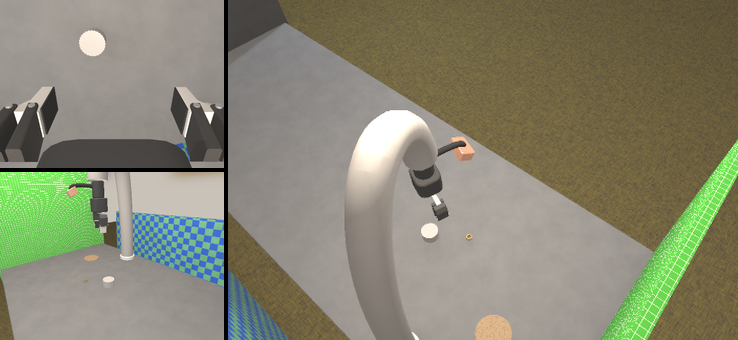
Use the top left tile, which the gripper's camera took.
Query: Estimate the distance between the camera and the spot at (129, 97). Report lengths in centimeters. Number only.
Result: 43.7
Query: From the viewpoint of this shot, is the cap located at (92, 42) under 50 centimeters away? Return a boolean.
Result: true
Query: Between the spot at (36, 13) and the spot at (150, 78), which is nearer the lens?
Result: spot at (36, 13)
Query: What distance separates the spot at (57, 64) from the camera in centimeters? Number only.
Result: 40.3
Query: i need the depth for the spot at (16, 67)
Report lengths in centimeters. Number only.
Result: 40.8
